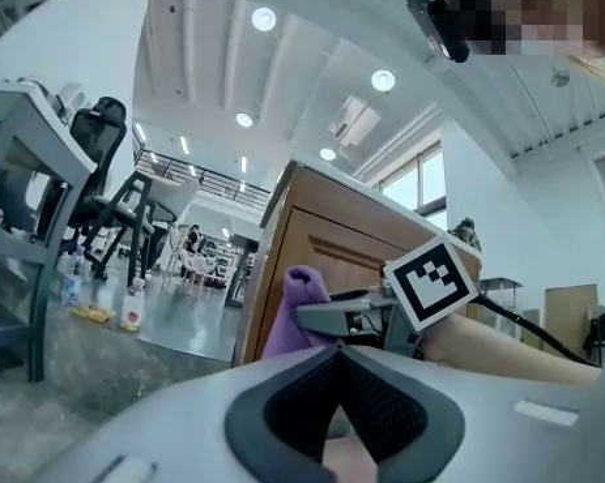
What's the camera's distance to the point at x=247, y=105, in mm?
4722
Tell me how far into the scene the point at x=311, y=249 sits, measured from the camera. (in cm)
29.6
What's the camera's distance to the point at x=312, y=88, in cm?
397.7
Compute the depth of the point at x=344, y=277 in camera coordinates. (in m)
0.309
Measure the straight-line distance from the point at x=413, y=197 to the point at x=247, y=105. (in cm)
497.8
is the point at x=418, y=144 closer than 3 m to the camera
no
